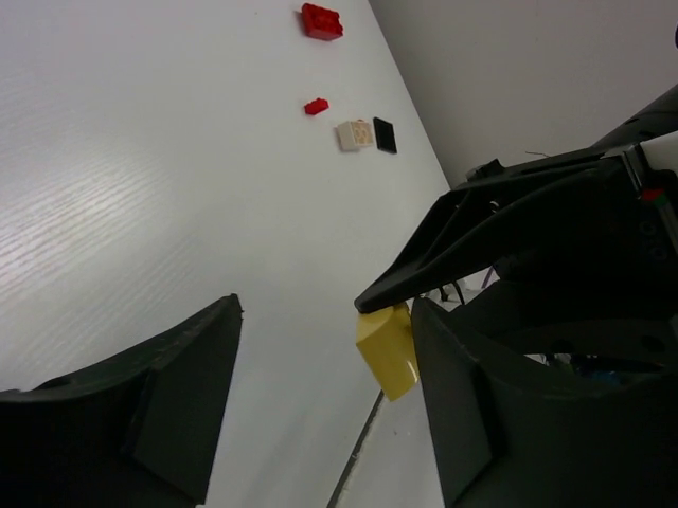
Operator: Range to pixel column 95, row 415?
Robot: roughly 0.063 meters
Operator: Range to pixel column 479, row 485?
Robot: roughly 0.079 meters
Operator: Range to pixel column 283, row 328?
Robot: roughly 0.402 meters
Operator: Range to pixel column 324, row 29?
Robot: roughly 0.513 meters
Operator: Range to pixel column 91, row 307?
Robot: roughly 0.273 meters
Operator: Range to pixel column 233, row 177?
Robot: roughly 0.386 meters
